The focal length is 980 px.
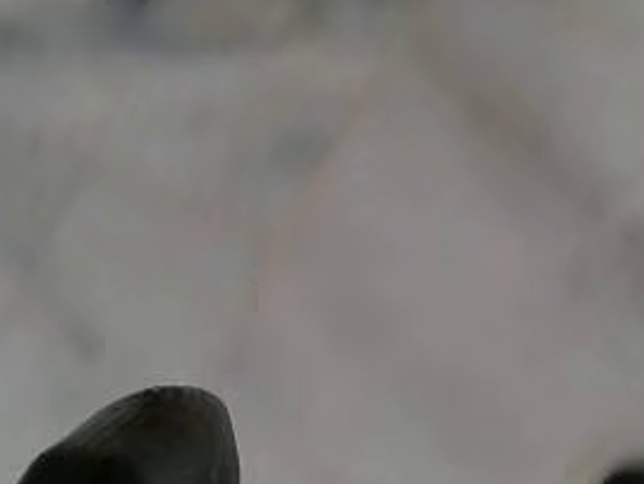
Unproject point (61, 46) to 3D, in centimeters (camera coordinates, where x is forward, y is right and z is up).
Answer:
(82.6, -20.8, 15.5)

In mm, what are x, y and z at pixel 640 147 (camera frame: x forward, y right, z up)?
(668, 223, 66)

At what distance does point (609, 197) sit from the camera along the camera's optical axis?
66.0 centimetres

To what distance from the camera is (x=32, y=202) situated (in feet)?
2.600

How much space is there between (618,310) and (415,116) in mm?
200

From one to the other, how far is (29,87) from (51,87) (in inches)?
0.78

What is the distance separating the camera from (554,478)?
62.2 cm

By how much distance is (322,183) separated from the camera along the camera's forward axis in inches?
27.68

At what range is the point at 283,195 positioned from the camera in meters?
0.709

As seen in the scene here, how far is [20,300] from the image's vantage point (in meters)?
0.768

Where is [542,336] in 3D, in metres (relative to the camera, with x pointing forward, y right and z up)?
(0.644, 0.150, -0.065)

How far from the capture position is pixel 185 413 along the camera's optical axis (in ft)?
0.320

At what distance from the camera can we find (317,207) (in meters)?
0.699

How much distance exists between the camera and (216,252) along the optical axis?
712 millimetres
